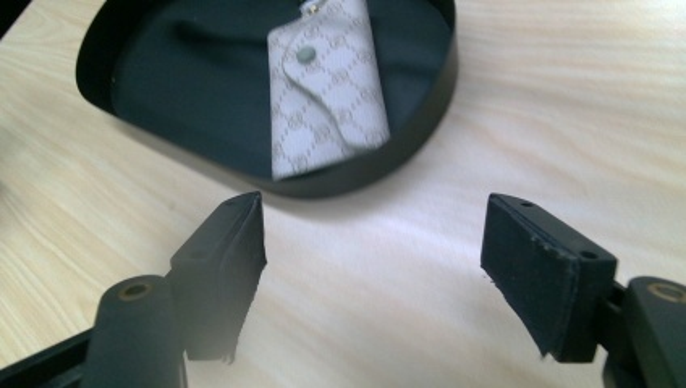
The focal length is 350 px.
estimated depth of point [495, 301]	14.2 cm
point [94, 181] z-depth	25.7 cm
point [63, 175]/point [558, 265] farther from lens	point [63, 175]
